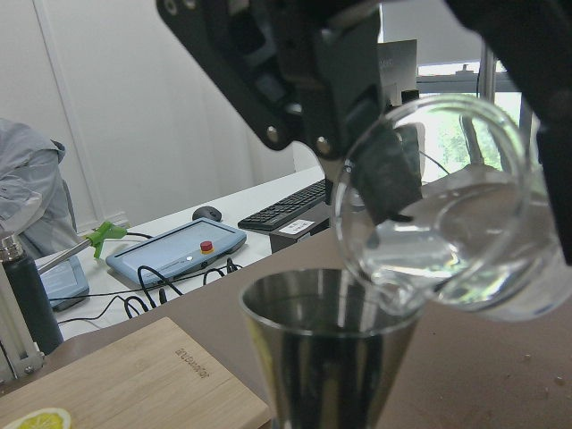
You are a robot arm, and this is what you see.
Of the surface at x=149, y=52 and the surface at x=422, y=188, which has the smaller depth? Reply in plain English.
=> In this photo, of the surface at x=149, y=52 and the surface at x=422, y=188, the one closer to the camera is the surface at x=422, y=188.
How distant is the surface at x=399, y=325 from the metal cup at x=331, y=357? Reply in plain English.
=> Straight-line distance, the metal cup at x=331, y=357 to the surface at x=399, y=325: 4.6 cm.
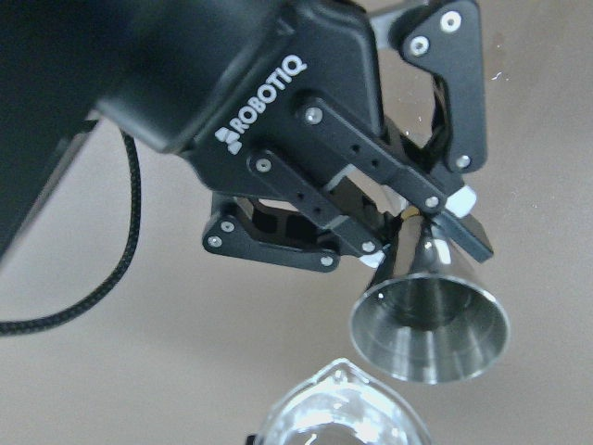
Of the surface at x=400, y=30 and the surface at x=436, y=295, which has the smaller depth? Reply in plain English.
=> In this photo, of the surface at x=400, y=30 and the surface at x=436, y=295, the one closer to the camera is the surface at x=400, y=30.
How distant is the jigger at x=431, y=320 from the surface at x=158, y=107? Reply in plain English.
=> Straight-line distance, the surface at x=158, y=107 to the jigger at x=431, y=320: 11.8 cm.
